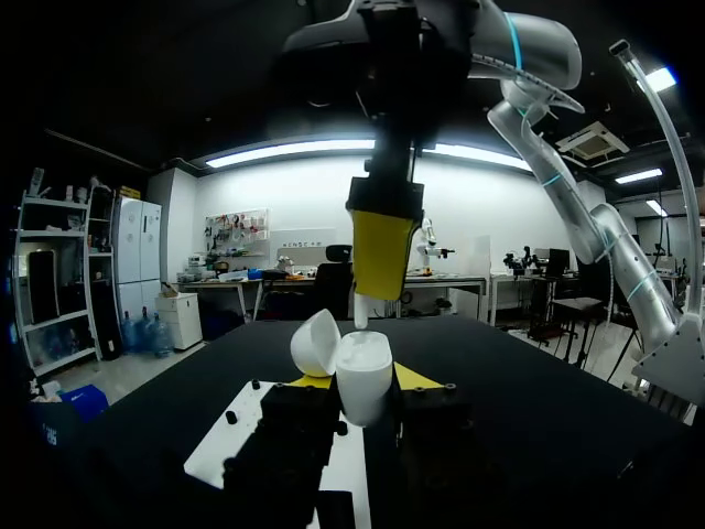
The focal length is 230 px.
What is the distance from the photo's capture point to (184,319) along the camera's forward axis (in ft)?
6.463

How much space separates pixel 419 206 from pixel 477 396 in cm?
27.7

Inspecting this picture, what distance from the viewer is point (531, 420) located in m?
0.173

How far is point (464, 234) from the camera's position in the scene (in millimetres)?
3081

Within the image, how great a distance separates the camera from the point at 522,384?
0.252 meters

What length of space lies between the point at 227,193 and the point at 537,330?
4720 mm

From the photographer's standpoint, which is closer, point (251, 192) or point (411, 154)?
point (411, 154)

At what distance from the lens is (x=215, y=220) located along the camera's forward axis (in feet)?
9.789

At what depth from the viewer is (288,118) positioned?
98.76 inches

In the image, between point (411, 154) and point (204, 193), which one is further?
point (204, 193)

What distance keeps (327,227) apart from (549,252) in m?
3.343

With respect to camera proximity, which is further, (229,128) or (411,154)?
(229,128)

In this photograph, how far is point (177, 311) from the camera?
1.858 meters

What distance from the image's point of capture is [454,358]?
377mm

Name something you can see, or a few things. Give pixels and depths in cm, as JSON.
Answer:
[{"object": "white earbud case", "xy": [366, 379], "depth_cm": 9.5}, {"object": "small white earbud", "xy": [361, 313], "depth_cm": 11.4}]

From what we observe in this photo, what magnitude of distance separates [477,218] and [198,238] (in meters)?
4.350

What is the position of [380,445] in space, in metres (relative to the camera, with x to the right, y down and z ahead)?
(0.011, 0.159, 0.178)

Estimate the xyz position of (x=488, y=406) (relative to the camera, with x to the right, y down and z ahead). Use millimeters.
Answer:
(145, 155, 223)
